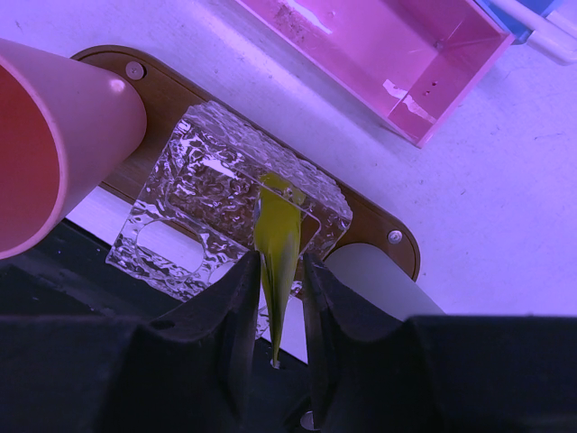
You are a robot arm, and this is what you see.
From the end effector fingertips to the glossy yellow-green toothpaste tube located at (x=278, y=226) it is 0.014m.
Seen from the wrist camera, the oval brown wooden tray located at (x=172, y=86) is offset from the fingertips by 0.074m left.
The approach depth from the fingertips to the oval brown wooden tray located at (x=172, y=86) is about 0.138m.
